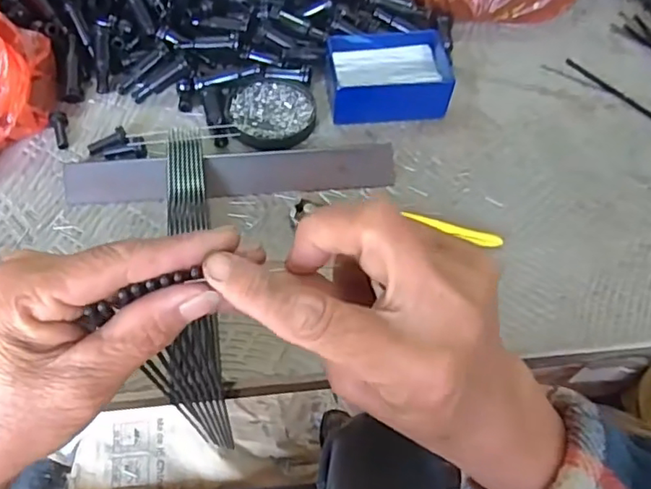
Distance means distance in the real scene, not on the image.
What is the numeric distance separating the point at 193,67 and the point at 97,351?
45.0 cm

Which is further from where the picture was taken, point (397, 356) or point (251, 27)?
point (251, 27)

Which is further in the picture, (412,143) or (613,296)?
(412,143)

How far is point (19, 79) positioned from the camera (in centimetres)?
47.6

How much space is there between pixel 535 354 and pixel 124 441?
830 millimetres

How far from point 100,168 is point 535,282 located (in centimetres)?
36.9

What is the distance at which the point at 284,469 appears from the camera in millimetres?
1071

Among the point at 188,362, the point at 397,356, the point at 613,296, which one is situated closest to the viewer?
the point at 397,356

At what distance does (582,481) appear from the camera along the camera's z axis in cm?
25.0

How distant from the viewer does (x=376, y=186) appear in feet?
1.689

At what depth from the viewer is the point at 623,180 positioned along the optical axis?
1.771 feet

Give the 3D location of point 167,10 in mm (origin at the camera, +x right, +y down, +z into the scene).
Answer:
(-166, -245, 576)

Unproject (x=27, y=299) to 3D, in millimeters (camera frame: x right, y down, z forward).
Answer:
(-98, 18, 181)

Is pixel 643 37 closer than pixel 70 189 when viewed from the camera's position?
No

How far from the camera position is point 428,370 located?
18.6 cm

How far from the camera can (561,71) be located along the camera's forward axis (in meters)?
0.629

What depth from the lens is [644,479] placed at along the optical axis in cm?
26.7

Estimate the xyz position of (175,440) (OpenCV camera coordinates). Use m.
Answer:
(-0.274, 0.351, 1.037)

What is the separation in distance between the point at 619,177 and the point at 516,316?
7.32 inches

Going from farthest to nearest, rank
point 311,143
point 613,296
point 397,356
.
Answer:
point 311,143
point 613,296
point 397,356

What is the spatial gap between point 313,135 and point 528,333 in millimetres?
252

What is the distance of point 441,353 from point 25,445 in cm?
14.5

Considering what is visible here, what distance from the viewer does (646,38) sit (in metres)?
0.669
